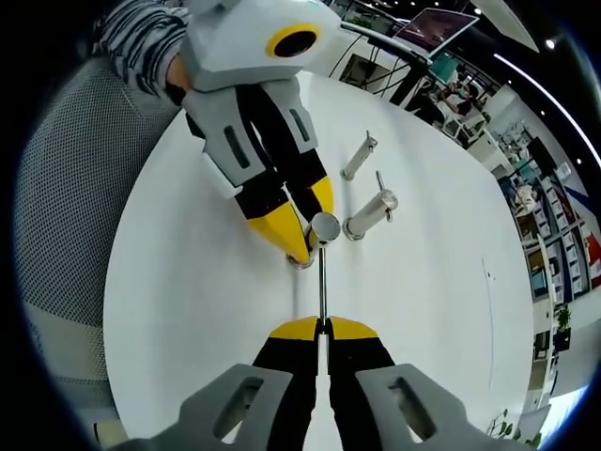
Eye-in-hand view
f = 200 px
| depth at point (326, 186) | 0.142 m. |
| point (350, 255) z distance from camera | 0.199 m. |
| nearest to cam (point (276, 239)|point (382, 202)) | Point (276, 239). |
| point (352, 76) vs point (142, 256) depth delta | 1.754 m. |
